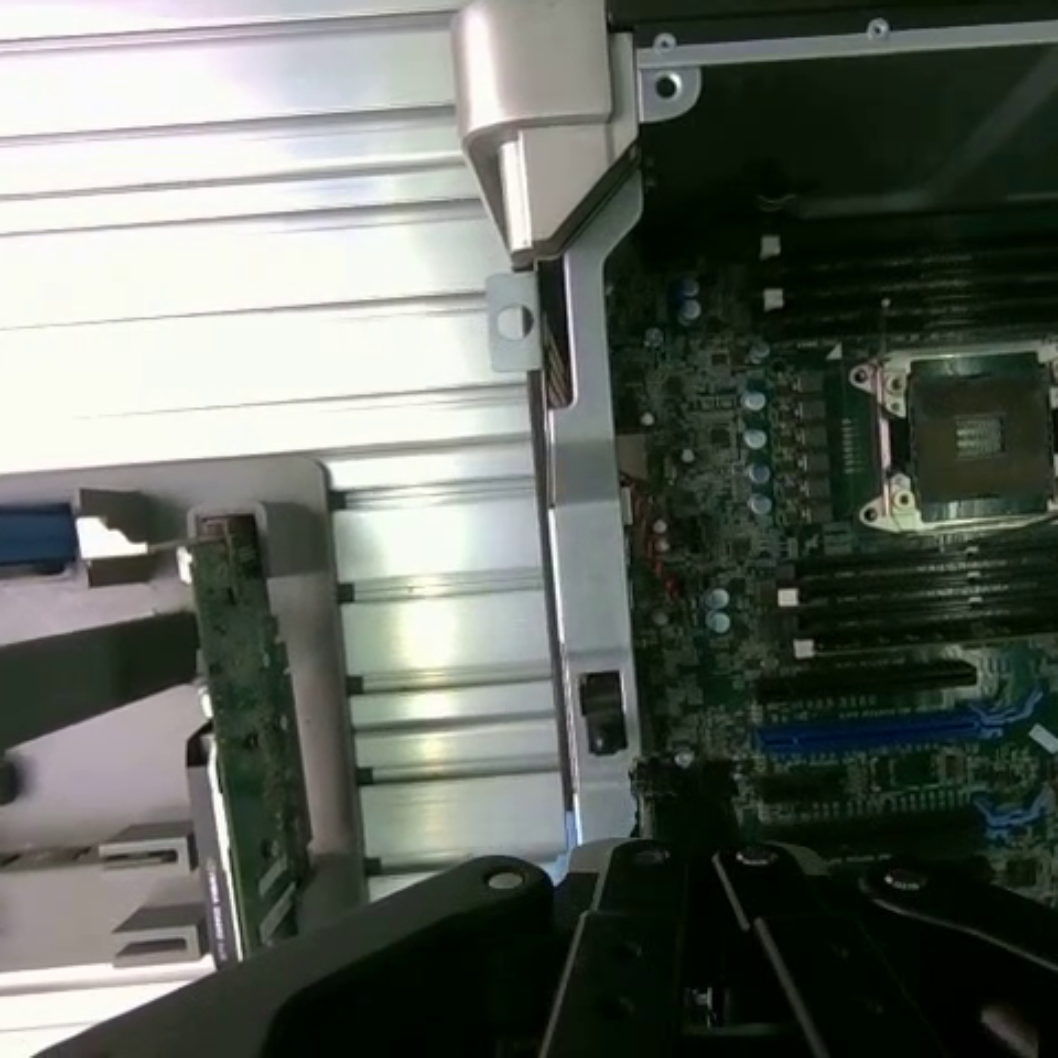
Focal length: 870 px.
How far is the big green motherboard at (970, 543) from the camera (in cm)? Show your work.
Actual size ≈ 26.6 cm
Endpoints: (957, 220), (985, 867)
Size in the image = √((985 − 957)² + (867 − 220)²) = 648 px
Depth = focal length × actual size ÷ size in the image = 870 × 26.6 ÷ 648 = 35.7 cm
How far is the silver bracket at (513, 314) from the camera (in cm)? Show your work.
Actual size ≈ 2.4 cm
Endpoints: (511, 275), (516, 372)
Size in the image = √((516 − 511)² + (372 − 275)²) = 97 px
Depth = focal length × actual size ÷ size in the image = 870 × 2.4 ÷ 97 = 21.5 cm
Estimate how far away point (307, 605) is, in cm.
36.4
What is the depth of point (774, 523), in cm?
35.1
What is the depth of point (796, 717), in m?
0.354
